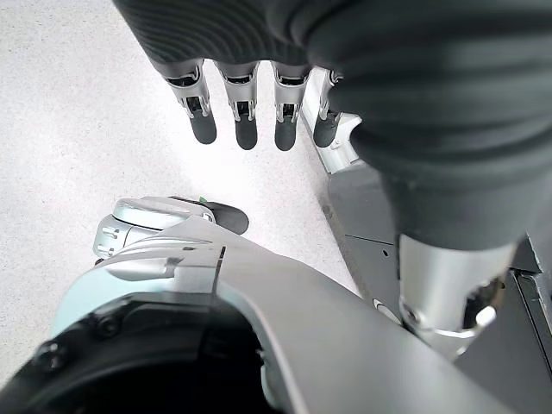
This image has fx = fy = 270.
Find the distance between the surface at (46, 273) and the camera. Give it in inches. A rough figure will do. 22 in.
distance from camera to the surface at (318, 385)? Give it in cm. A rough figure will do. 7 cm.
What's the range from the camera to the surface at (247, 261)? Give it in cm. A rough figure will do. 13 cm.
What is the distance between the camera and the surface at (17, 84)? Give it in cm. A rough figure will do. 55 cm.
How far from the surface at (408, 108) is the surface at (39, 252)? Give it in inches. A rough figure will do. 29 in.
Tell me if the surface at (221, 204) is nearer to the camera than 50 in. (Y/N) Y.
